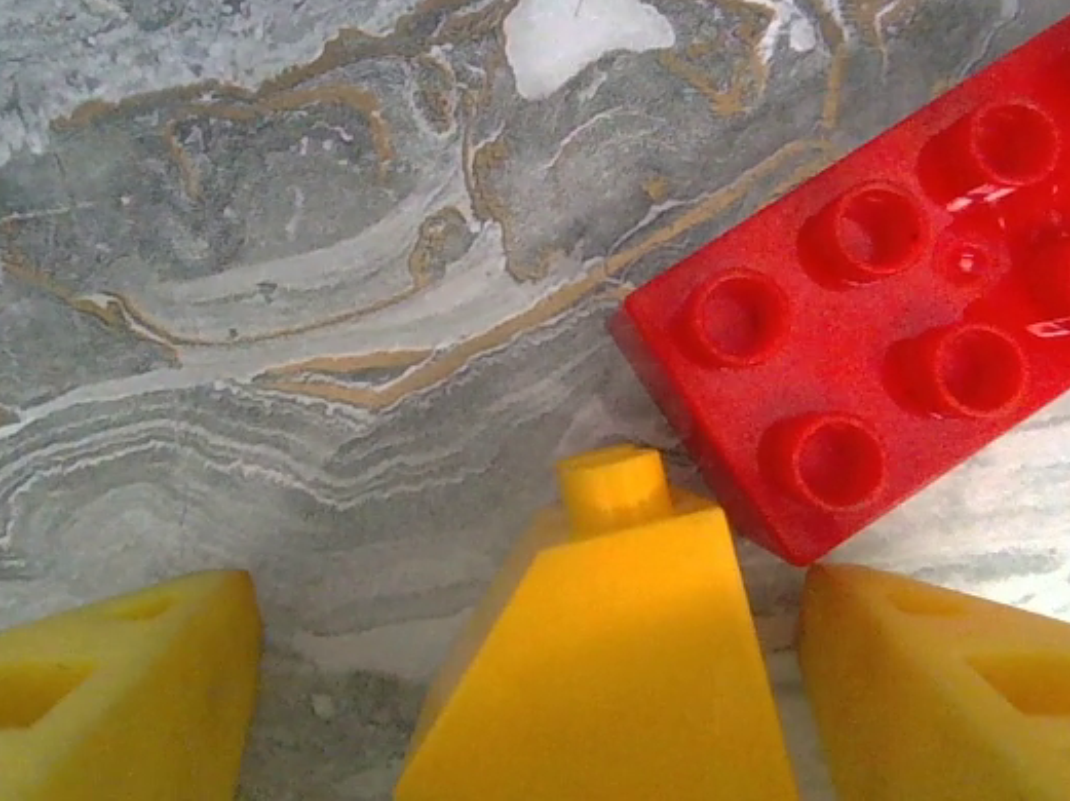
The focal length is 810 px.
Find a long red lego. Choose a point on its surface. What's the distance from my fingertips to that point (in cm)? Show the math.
Where the fingertips would meet: pixel (524, 612), depth: about 9.3 cm
Long red lego: pixel (853, 339), depth: about 7.9 cm
Ahead = object depth - fingertip depth = 7.9 - 9.3 = -1.4 cm
Right of the fingertips: about 3.2 cm
Down from the fingertips: about -3.2 cm
Distance = sqrt(ahead^2 + right^2 + down^2) = sqrt((-1.4)^2 + 3.2^2 + (-3.2)^2) = 4.7 cm
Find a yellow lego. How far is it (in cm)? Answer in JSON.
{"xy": [606, 678], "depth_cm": 6.4}
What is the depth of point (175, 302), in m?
0.101
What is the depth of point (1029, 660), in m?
0.069
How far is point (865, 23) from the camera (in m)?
0.104
